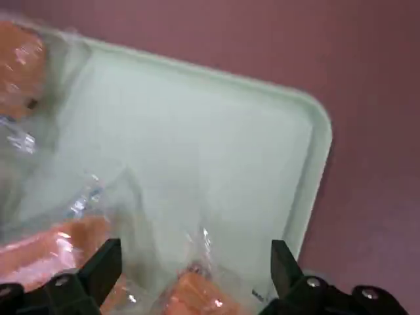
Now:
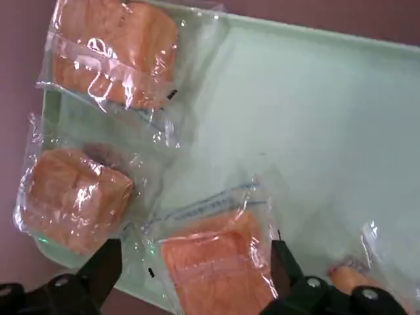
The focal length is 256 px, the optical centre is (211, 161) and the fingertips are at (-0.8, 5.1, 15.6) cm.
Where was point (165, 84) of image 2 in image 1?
[24, 95]
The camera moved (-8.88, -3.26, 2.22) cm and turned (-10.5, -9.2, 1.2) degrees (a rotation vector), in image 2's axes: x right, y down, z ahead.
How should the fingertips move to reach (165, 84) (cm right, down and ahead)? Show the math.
Match in image 1: (24, 95)
Lens distortion: small
Corrected for the turn = (24, 95) rotated by (10.5, 9.2, -1.2) degrees = (70, 55)
Shift in x = 70 − 165 = -95 px
Pixels from centre = 70 − 211 = -141 px
Depth = (focal length × move right − pixels from centre × move ahead) ÷ shift = (256 × (-8.88) − (-141) × 2.22) ÷ (-95) = (-2273.28 − (-313.02)) ÷ (-95) = -1960.26 ÷ (-95) = 20.6 cm
Right of the camera = (x − centre x) × depth ÷ focal length = (165 − 211) × 20.6 ÷ 256 = -3.7 cm
Down from the camera = (y − centre y) × depth ÷ focal length = (84 − 161) × 20.6 ÷ 256 = -6.2 cm
From the fingertips = (right, down, depth) − fingertips = (-3.7, -6.2, 20.6) − (-0.8, 5.1, 15.6) = (-2.9, -11.3, 5.0) cm
Between the fingers? no
